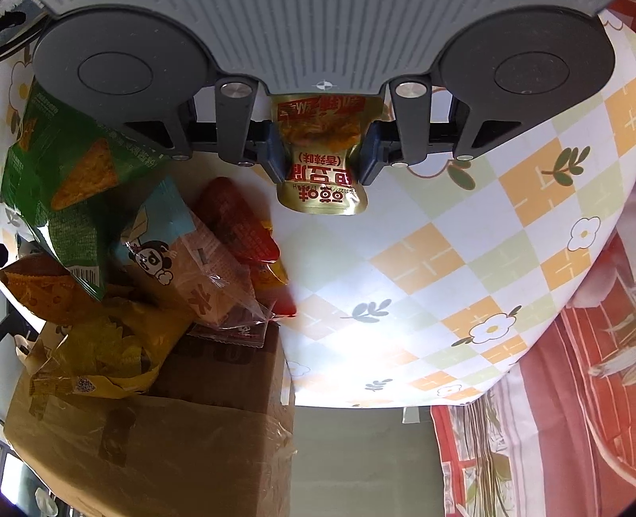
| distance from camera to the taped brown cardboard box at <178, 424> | 174 millimeters |
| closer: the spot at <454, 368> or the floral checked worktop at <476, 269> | the floral checked worktop at <476, 269> |
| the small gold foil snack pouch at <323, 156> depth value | 120 millimeters |
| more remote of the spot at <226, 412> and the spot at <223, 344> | the spot at <223, 344> |
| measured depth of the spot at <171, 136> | 75 millimeters |
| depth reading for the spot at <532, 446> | 283 millimeters |
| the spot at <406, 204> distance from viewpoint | 182 millimeters |
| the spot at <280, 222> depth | 196 millimeters |
